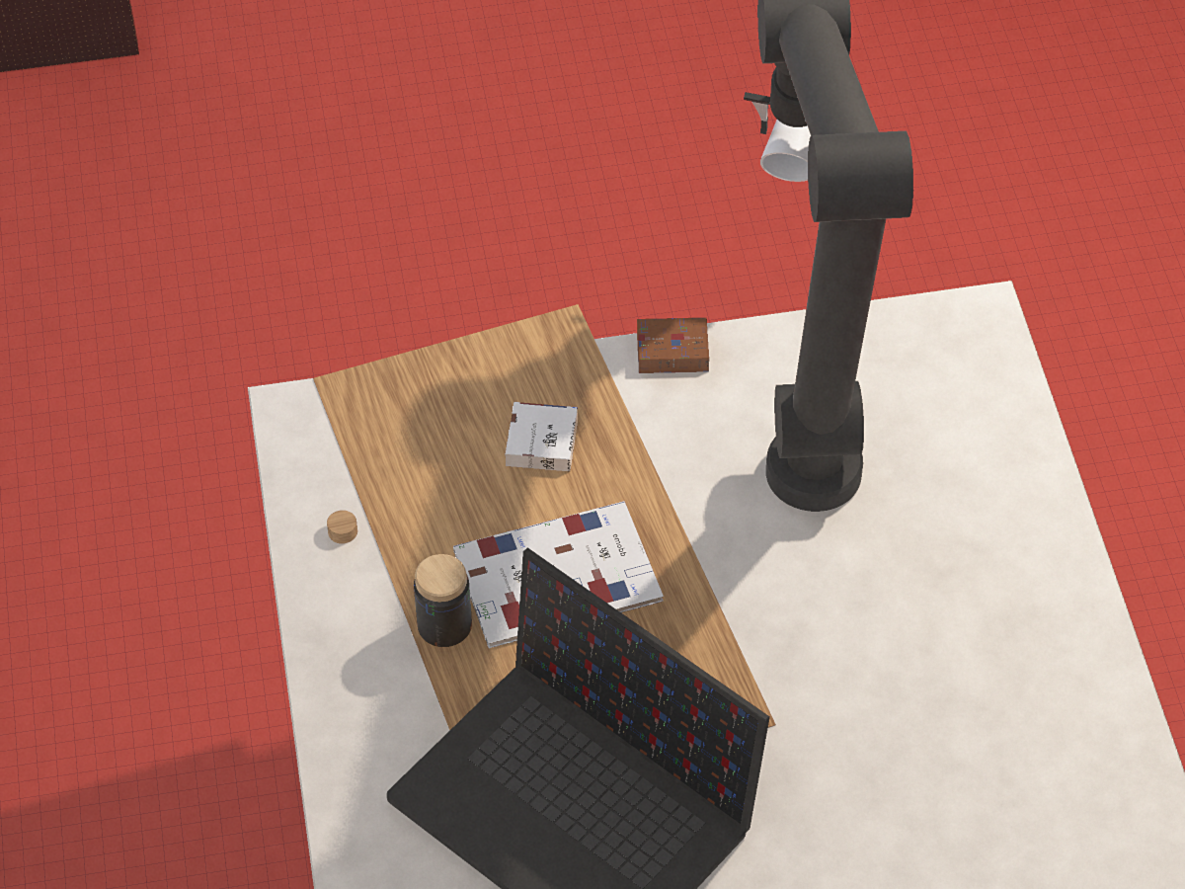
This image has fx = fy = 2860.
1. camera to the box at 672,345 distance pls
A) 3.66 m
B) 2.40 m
A
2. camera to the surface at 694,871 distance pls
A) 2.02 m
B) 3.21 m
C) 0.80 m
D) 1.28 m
B
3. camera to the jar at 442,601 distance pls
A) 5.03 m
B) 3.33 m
B
